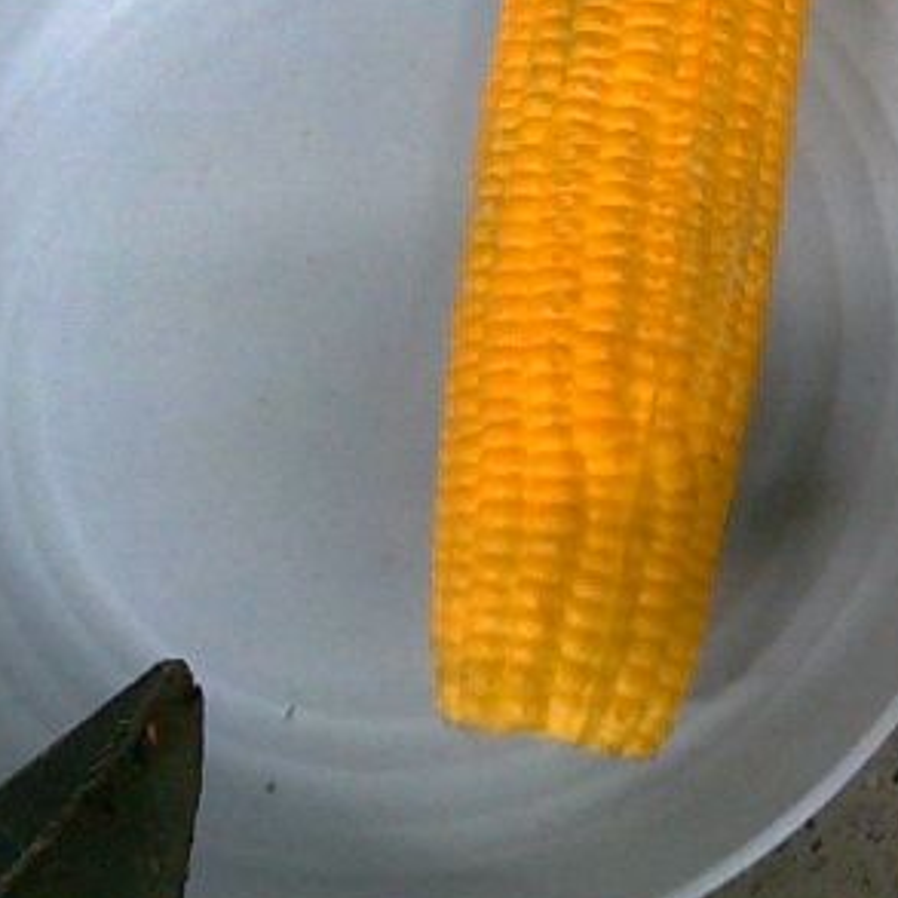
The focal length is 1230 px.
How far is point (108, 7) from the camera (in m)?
0.245
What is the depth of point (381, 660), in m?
0.211
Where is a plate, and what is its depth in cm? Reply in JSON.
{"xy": [81, 341], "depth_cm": 23.5}
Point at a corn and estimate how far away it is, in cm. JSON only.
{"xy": [620, 265], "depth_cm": 17.5}
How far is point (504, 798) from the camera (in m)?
0.200
